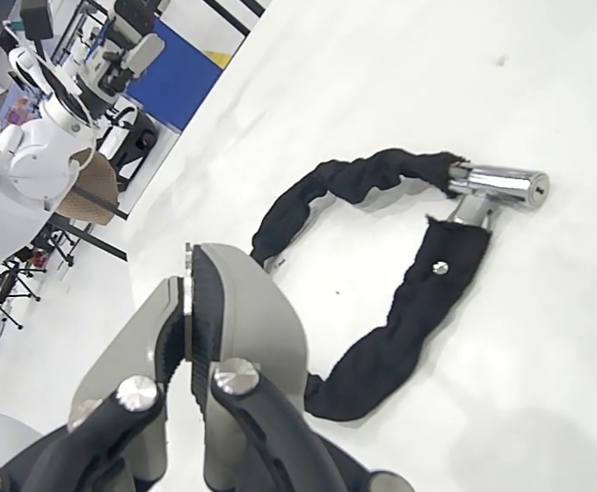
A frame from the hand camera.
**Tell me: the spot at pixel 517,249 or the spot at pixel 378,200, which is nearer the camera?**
the spot at pixel 517,249

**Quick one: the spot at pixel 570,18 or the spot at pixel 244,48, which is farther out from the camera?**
the spot at pixel 244,48

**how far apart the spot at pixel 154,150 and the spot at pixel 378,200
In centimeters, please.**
355.7 cm

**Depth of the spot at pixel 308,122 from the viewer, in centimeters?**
45.7 cm

